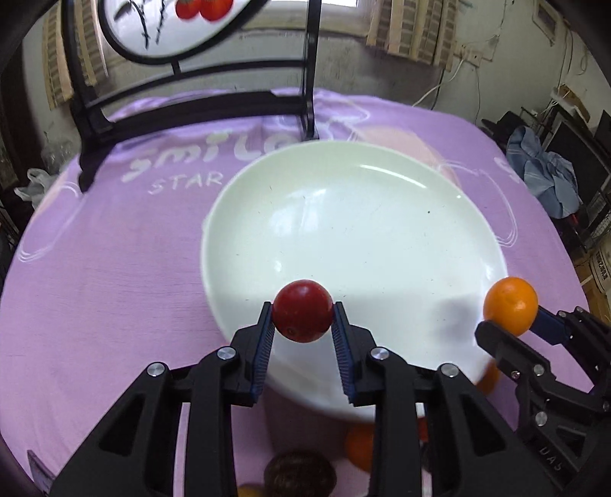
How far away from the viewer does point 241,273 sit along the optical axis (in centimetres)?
16.2

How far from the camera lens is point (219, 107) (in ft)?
0.849

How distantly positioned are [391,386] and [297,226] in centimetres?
15.5

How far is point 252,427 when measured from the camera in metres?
0.114

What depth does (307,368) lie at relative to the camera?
0.130 metres

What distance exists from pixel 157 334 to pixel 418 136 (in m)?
0.406

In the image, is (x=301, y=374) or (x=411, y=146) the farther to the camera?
(x=411, y=146)

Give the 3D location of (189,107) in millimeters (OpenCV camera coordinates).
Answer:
(-154, -198, 251)

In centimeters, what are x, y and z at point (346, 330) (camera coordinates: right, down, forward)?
(1.9, 3.3, 9.5)

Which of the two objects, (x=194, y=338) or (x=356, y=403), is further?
(x=194, y=338)

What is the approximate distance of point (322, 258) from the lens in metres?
0.183

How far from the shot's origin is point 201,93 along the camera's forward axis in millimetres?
348

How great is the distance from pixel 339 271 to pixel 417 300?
67mm

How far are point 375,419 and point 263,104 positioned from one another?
32.9cm

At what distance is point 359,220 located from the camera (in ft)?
0.682

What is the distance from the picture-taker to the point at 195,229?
0.192 meters

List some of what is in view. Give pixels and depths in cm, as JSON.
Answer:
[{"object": "small red fruit", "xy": [302, 315], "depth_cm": 11.2}, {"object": "white plate", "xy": [382, 214], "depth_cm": 21.4}]

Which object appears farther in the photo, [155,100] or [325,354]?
[155,100]
